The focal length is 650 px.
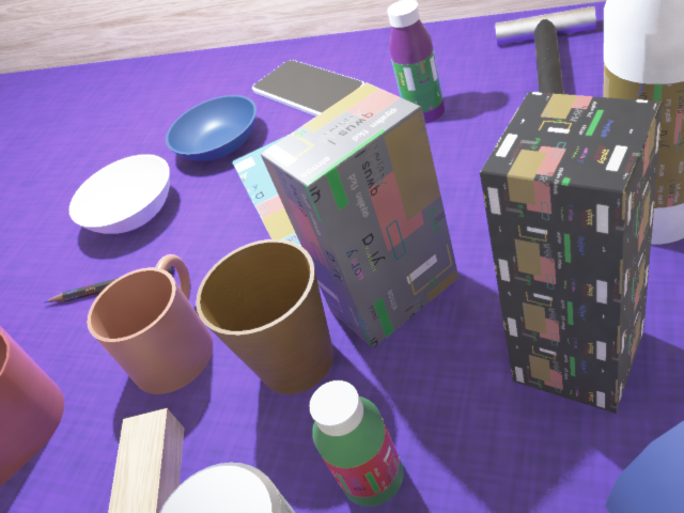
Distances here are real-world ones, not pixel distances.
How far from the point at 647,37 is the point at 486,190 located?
163 mm

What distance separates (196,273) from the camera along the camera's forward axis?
2.137 ft

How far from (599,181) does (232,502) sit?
24.7 cm

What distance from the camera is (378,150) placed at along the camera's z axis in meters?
0.429

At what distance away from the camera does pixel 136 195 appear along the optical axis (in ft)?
2.531

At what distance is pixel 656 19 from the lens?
397 mm

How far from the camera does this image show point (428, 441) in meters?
0.459

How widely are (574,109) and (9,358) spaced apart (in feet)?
1.488

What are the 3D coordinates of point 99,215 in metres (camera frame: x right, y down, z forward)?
(-0.278, -0.047, 0.751)

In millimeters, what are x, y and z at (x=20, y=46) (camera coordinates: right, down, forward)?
(-548, -358, 1113)

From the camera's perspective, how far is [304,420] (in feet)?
1.635

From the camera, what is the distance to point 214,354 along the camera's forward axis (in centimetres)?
57.0

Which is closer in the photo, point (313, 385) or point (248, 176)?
point (313, 385)

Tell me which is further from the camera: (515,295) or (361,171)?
(361,171)

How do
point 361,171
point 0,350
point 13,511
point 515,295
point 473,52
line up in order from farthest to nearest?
point 473,52 → point 0,350 → point 13,511 → point 361,171 → point 515,295

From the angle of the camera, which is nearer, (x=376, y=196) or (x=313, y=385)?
(x=376, y=196)

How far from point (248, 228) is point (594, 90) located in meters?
0.388

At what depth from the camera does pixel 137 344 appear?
508 millimetres

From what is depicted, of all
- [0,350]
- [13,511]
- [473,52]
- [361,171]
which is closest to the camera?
[361,171]

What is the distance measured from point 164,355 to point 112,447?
0.087 metres

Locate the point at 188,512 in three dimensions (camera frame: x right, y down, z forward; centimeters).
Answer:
(-8.2, 13.6, 34.7)

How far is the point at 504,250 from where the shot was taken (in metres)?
0.372

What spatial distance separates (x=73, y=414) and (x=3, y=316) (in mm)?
187
